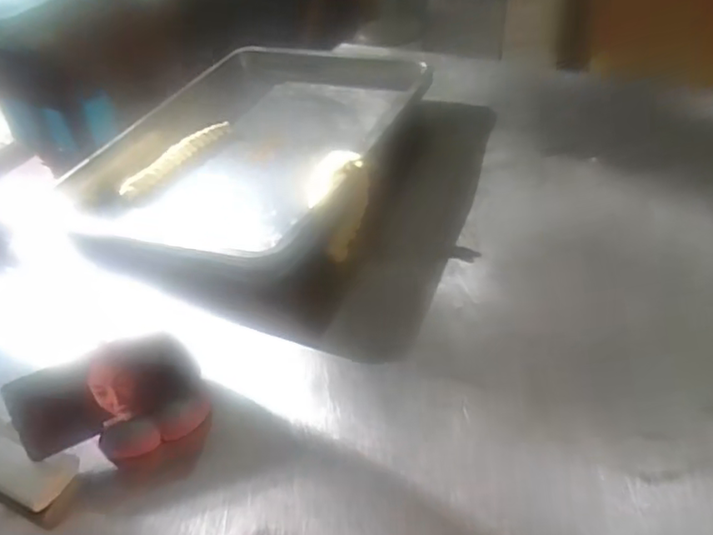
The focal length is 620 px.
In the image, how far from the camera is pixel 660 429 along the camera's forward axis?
1.944 ft

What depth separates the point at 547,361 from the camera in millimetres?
653

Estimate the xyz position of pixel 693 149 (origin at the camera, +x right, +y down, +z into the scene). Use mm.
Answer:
(529, -186, 1020)

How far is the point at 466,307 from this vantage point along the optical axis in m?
0.723

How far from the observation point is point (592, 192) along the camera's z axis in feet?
2.898

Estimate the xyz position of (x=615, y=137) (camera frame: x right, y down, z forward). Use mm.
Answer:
(420, -211, 1047)

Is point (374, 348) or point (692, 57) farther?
point (692, 57)

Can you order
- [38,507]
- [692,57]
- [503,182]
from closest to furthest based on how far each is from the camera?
[38,507] → [503,182] → [692,57]

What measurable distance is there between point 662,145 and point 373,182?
502 millimetres

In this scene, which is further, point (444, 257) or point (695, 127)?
point (695, 127)

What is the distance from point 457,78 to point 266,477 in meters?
0.890

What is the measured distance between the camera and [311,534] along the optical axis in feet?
1.700

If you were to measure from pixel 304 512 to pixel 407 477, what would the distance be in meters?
0.096

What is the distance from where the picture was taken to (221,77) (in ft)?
3.981

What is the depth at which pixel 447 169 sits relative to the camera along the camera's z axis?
0.922 metres

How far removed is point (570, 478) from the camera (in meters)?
0.555

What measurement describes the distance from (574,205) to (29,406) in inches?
27.64

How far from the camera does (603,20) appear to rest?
7.354ft

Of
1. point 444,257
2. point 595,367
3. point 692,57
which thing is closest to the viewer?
point 595,367

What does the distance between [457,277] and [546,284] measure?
102 millimetres

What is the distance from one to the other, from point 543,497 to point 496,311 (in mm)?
228

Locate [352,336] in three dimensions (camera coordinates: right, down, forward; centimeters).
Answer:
(-0.5, 7.6, 69.5)

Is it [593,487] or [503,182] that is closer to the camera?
[593,487]
